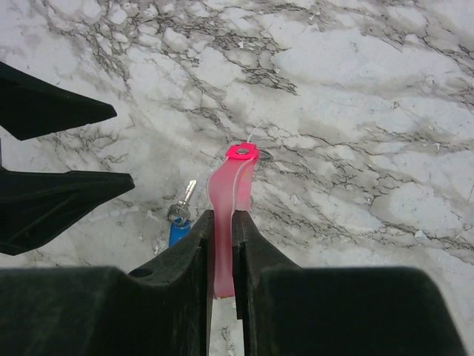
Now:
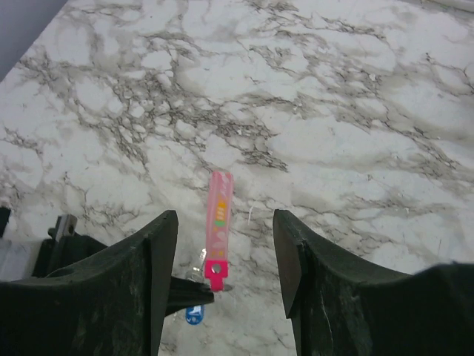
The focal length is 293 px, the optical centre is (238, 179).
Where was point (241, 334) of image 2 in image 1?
hidden
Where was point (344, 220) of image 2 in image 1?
[360, 154]
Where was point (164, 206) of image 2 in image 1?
[149, 131]
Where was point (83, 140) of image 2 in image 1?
[53, 50]
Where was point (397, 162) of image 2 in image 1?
[432, 87]
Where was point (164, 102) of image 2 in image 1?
[150, 6]
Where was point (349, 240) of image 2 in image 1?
[364, 178]
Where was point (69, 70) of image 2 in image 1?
out of view
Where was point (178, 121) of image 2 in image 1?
[168, 29]
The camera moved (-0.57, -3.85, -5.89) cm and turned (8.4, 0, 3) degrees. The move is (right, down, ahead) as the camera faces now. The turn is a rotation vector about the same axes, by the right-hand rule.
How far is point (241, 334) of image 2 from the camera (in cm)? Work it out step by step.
Same point in image 1: hidden, so can't triangulate
Estimated depth ≈ 34.1 cm
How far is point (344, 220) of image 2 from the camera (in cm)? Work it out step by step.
Same point in image 1: (360, 154)
Lens distortion: small
Corrected for the turn = (360, 154) rotated by (-8.4, 0, -3) degrees = (359, 191)
Parallax in y = 191 − 220 = -29 px
Pixels from centre = 191 − 179 = 12 px
Depth = (focal length × move down − pixels from centre × move ahead) ÷ parallax = (293 × (-3.85) − 12 × (-5.89)) ÷ (-29) = (-1128.05 − (-70.68)) ÷ (-29) = -1057.37 ÷ (-29) = 36.5 cm
